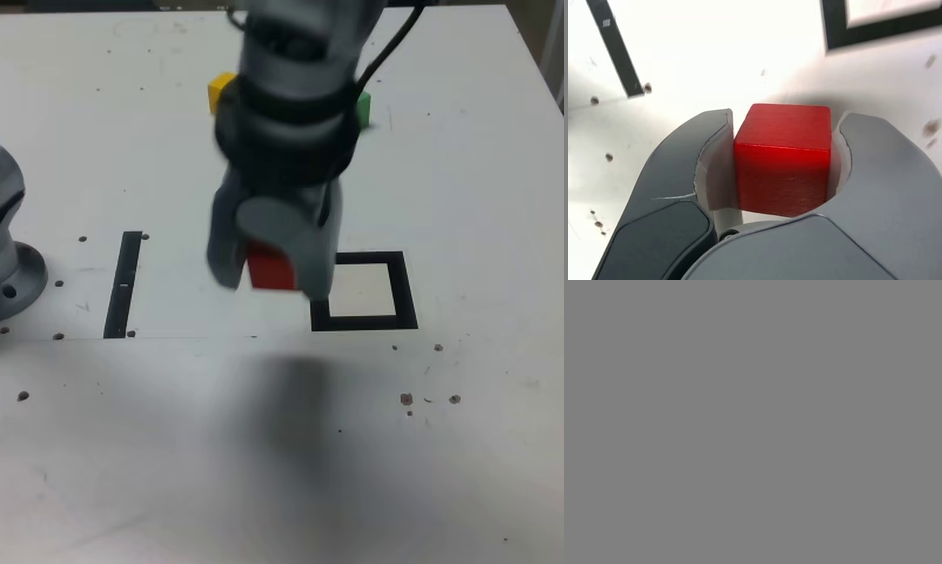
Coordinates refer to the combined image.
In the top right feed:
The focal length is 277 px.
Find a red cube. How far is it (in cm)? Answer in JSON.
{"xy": [782, 159], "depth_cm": 11.3}
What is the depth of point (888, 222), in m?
0.060
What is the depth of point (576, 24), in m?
0.248
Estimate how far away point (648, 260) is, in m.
0.062
